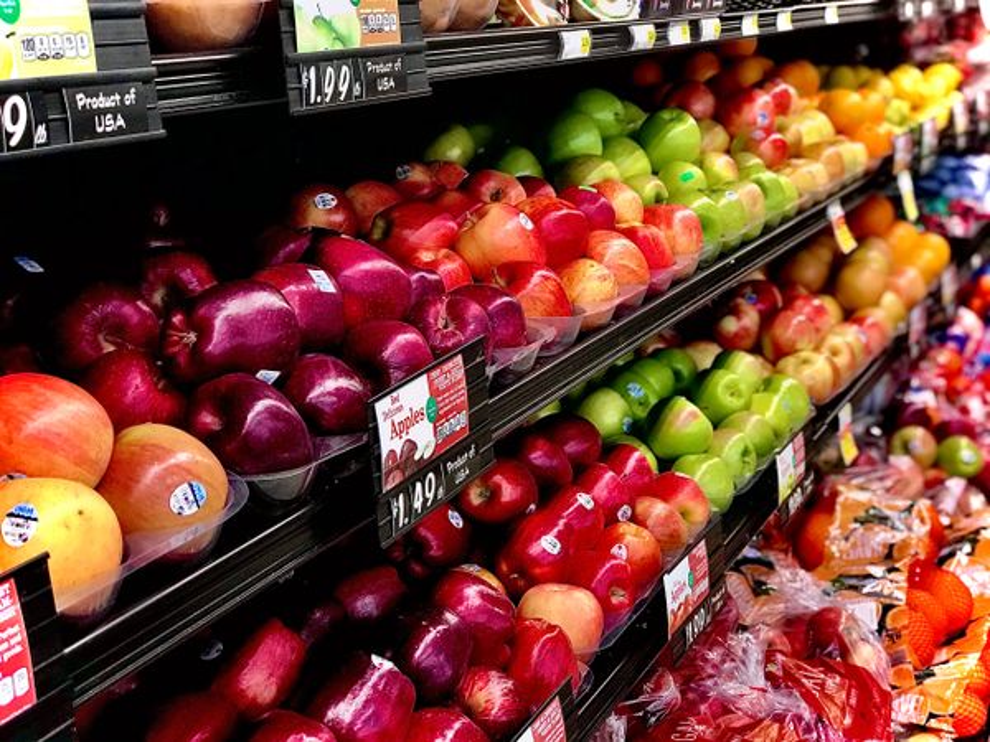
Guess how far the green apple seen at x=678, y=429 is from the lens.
About 177.6 centimetres from the camera.
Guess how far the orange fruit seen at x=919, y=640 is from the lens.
About 196.3 centimetres from the camera.
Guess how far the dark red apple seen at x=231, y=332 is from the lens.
About 115.9 centimetres from the camera.
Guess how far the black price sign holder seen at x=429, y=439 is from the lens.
About 119.5 centimetres from the camera.
